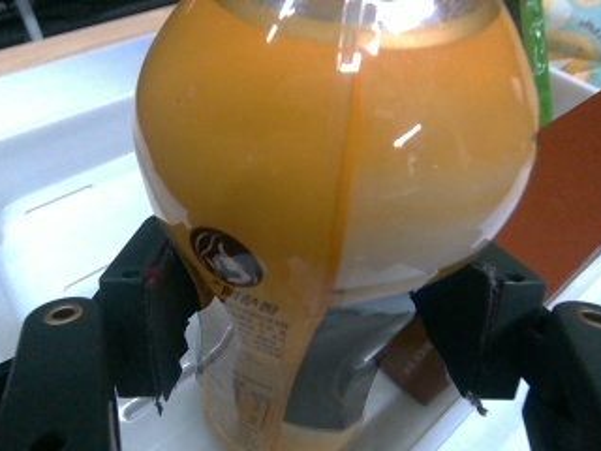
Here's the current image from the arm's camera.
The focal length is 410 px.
camera proximity point (x=66, y=258) vs point (x=4, y=337)	Point (x=4, y=337)
point (x=472, y=393)-point (x=171, y=83) closer to camera	Point (x=171, y=83)
point (x=154, y=388) vs point (x=51, y=160) nearer	Point (x=154, y=388)
point (x=46, y=241) depth value	7.3 inches
